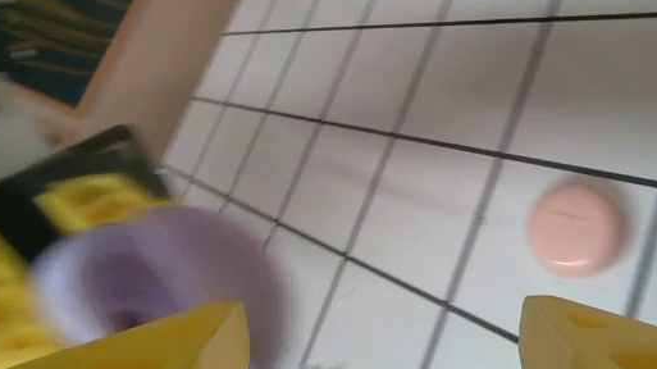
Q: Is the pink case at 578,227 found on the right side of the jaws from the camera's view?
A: Yes
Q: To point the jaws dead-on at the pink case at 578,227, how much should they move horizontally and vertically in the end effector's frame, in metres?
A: It's 0.102 m right and 0.082 m down.
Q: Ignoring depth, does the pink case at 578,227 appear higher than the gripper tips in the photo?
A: Yes.
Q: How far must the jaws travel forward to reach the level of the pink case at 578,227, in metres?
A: 0.141 m along the approach axis.
